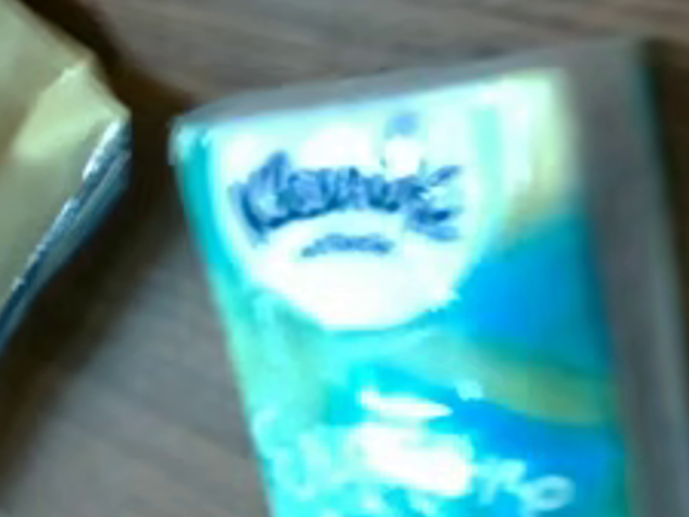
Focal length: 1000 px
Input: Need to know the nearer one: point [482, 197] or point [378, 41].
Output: Point [482, 197].
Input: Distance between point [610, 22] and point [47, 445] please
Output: 14.5 cm.
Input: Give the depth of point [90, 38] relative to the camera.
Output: 15.8 cm.
